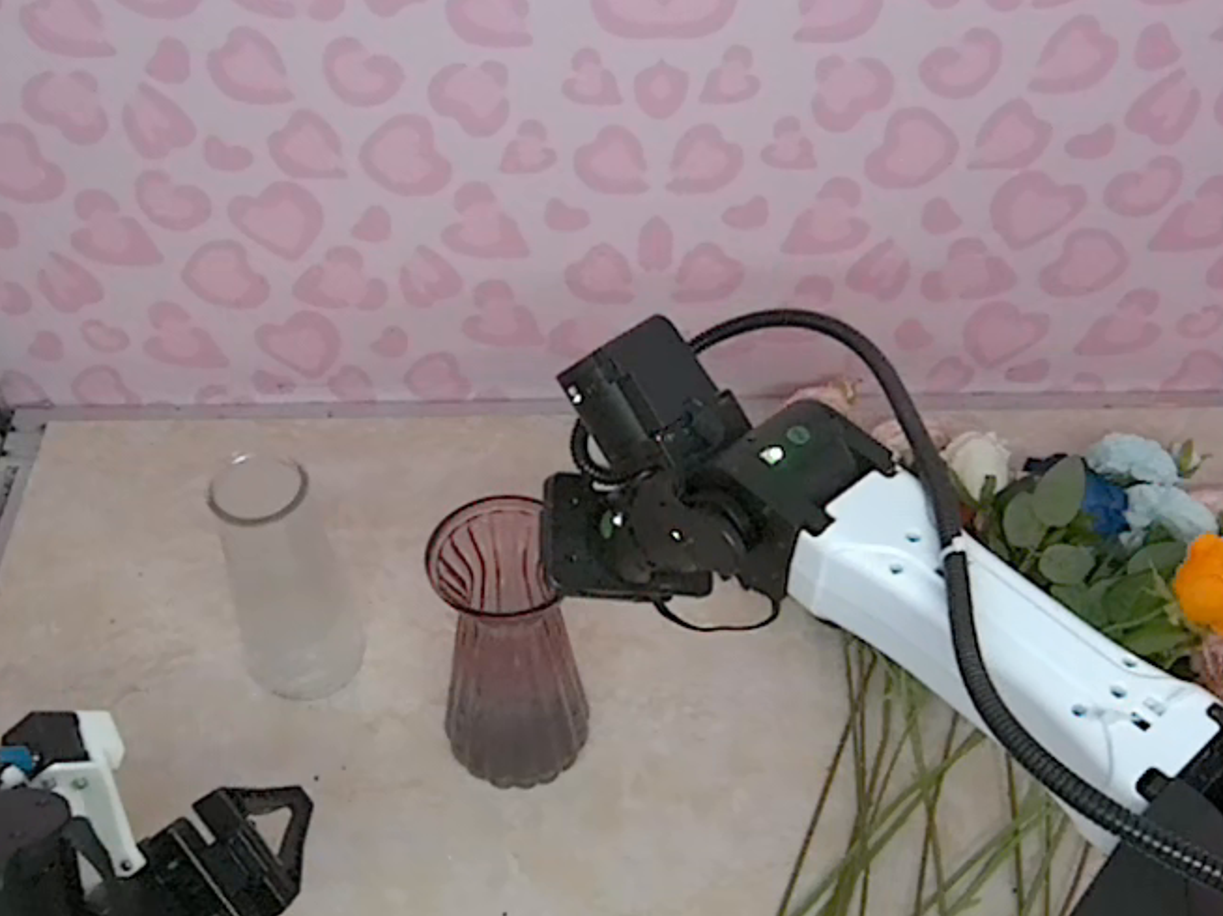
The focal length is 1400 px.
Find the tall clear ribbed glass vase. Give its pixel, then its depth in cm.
(257, 488), 92.1 cm
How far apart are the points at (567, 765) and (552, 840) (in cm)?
5.5
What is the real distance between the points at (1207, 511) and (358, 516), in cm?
66.6
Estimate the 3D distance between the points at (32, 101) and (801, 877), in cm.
78.9
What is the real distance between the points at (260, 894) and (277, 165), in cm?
61.9
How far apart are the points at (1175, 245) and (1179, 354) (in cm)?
12.9
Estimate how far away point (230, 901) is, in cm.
65.9
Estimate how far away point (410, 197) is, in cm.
110.5
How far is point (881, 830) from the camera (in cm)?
96.0
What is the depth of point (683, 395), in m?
0.677
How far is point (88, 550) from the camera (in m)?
1.152
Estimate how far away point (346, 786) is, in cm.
99.8
